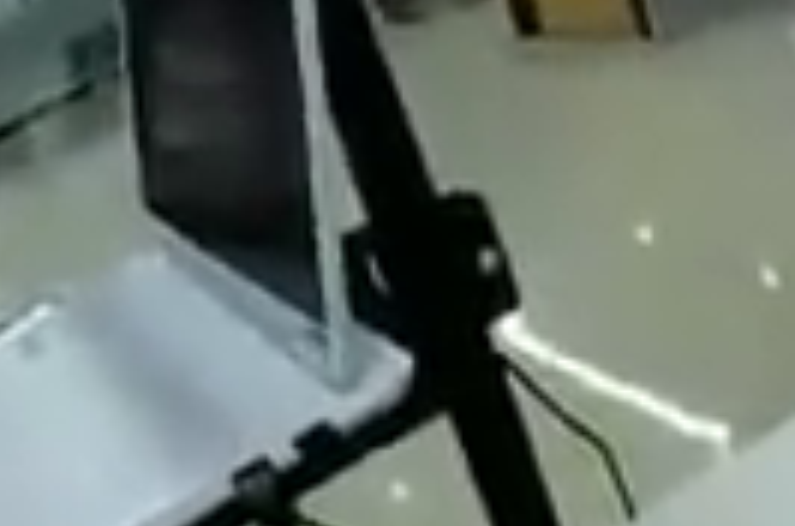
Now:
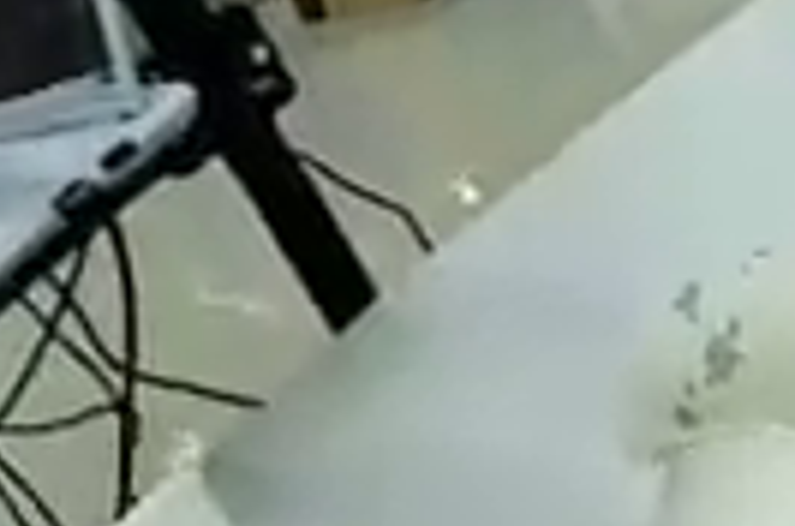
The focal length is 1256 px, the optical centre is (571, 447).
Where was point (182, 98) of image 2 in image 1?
[396, 368]
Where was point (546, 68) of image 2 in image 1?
[751, 148]
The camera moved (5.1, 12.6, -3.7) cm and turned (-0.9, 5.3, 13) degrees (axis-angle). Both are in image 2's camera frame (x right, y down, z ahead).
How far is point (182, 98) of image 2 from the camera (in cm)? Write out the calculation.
Match in image 1: (396, 368)
Lens distortion: too large to triangulate
Depth ≈ 47.2 cm
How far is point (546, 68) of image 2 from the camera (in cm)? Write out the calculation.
Match in image 1: (751, 148)
Lens distortion: too large to triangulate
Depth ≈ 327.9 cm
